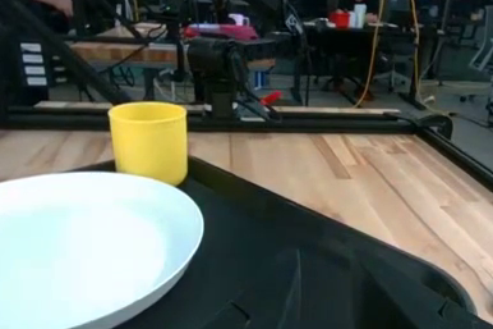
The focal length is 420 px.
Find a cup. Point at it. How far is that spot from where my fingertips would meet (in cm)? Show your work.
Where the fingertips would meet: pixel (334, 272), depth ≈ 10.9 cm
Cup: pixel (147, 123), depth ≈ 45.6 cm
Forward = object depth - fingertip depth = 45.6 - 10.9 = 34.7 cm
Right of the fingertips ≈ -17.2 cm
Down from the fingertips ≈ -10.4 cm
Total distance = √(forward² + right² + down²) = √(34.7² + (-17.2)² + (-10.4)²) = 40.1 cm
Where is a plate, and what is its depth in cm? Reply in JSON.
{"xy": [33, 260], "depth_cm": 36.2}
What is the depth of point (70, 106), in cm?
76.3
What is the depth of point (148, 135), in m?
0.46
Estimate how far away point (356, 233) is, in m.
0.41
